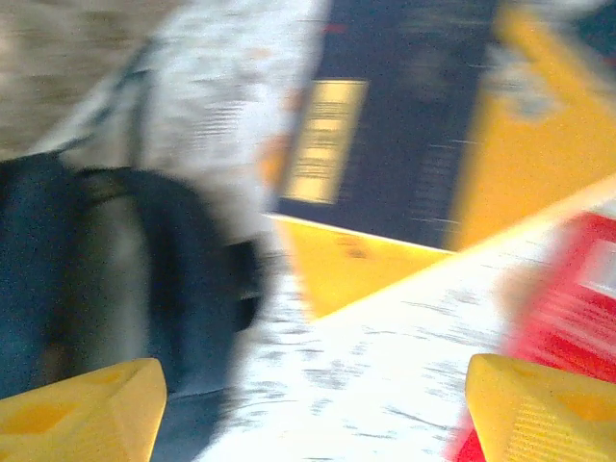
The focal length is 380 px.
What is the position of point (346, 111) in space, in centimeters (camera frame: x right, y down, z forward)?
(2.5, -8.5, 26.7)

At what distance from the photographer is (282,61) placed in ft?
1.141

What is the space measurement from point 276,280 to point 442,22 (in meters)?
0.218

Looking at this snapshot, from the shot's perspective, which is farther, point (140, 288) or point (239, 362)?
point (239, 362)

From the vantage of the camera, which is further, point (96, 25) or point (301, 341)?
point (96, 25)

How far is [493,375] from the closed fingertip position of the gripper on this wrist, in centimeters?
4.1

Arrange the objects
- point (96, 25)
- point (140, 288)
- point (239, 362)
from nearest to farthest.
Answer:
point (140, 288) < point (239, 362) < point (96, 25)

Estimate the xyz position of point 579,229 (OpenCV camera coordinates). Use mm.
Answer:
(148, -1, 205)

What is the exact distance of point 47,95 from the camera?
0.563 m

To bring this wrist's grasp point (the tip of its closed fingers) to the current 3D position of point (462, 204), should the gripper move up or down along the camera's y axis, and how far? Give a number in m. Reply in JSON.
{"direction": "up", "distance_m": 0.051}

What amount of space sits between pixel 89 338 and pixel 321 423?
17.1 cm

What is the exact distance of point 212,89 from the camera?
1.287 ft

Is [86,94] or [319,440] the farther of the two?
[86,94]

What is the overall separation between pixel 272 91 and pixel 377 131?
13.8cm

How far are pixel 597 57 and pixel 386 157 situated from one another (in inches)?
4.91

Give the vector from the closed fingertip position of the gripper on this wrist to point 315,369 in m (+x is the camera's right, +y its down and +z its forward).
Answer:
(0.002, 0.064, 0.176)

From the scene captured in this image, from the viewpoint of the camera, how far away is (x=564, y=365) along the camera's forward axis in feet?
0.632

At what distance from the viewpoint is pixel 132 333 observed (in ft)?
0.837

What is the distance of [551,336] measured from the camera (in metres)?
0.200

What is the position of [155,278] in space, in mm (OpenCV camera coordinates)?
(-113, 35, 272)

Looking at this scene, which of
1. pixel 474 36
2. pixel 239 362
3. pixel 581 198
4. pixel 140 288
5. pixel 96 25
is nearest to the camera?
pixel 581 198

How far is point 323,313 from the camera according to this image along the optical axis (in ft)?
0.838

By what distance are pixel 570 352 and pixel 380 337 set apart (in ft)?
0.345

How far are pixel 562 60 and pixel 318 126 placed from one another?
6.05 inches

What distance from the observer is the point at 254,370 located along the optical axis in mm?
295

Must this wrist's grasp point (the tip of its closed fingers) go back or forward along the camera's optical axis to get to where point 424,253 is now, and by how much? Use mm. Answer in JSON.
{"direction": "forward", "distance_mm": 135}

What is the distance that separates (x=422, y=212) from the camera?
0.225 meters
